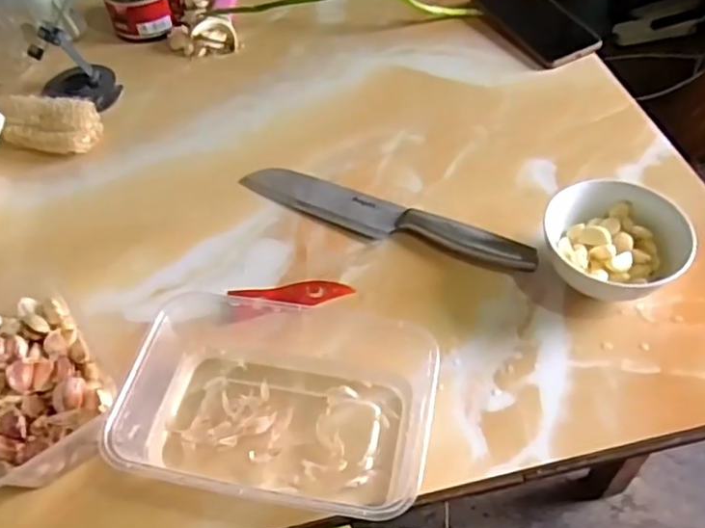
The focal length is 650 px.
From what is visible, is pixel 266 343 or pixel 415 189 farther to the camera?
pixel 415 189

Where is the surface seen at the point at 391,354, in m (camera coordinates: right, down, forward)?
(0.030, 0.070, 0.507)

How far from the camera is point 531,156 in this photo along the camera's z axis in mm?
642

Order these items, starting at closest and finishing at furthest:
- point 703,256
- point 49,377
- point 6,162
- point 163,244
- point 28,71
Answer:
point 49,377
point 703,256
point 163,244
point 6,162
point 28,71

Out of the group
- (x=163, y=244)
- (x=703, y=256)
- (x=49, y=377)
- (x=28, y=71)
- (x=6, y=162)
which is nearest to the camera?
(x=49, y=377)

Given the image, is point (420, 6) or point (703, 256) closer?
point (703, 256)

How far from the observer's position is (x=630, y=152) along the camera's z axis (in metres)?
0.633

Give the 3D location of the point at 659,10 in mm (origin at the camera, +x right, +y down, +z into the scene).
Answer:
(624, -517, 1330)

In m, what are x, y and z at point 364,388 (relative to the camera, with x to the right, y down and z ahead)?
(0.009, 0.093, 0.483)

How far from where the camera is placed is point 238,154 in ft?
2.184

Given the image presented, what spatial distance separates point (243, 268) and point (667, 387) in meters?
0.351

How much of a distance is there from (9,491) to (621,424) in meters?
0.442

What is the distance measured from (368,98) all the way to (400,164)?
10.9cm

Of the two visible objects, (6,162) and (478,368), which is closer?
(478,368)

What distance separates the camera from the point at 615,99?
2.247 ft

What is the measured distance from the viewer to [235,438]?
1.508 ft

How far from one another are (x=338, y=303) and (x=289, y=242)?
83 millimetres

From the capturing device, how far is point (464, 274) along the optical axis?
1.804 feet

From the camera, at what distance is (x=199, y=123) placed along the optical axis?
704 millimetres

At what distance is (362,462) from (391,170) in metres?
0.302

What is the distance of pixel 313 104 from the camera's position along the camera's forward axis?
709 millimetres

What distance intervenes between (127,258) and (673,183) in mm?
504

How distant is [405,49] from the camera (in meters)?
0.771
